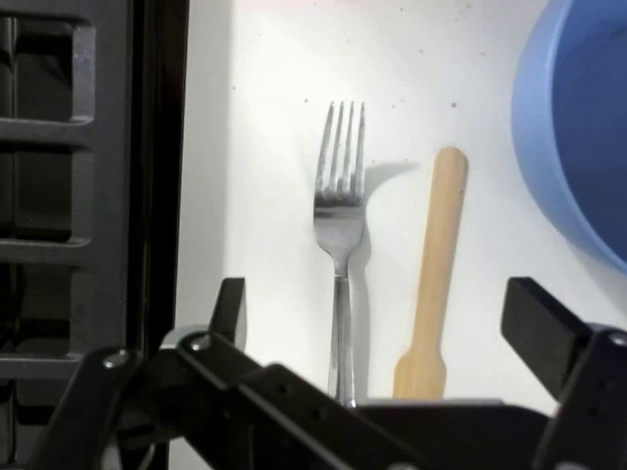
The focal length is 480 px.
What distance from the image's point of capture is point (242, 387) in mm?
90

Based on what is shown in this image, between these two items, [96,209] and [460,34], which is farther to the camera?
[460,34]

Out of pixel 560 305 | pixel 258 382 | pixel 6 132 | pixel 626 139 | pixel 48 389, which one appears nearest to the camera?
pixel 258 382

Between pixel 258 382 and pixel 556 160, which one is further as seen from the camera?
pixel 556 160

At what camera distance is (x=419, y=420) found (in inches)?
3.64

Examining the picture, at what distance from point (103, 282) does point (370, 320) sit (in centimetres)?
13.5

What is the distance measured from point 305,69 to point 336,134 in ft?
0.117

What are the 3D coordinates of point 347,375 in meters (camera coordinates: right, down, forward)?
(0.018, 0.075, 0.257)

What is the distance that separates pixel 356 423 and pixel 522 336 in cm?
9.2

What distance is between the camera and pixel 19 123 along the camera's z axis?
0.190 metres

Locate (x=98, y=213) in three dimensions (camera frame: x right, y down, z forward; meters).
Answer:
(-0.091, -0.009, 0.199)

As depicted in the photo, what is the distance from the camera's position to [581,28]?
0.250 metres

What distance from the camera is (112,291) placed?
0.667 ft

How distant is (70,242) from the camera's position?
0.658ft

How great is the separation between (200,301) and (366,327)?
89mm

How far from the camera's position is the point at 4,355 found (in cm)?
19.9

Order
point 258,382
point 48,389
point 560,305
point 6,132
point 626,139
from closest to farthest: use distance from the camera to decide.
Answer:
point 258,382 → point 560,305 → point 6,132 → point 48,389 → point 626,139

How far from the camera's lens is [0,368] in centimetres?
19.8

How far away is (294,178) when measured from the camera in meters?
0.243

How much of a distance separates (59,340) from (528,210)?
0.255 metres

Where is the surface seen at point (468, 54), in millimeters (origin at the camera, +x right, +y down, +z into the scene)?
(78, -91, 248)

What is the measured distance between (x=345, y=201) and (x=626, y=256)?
0.156 m

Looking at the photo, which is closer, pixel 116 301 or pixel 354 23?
pixel 116 301
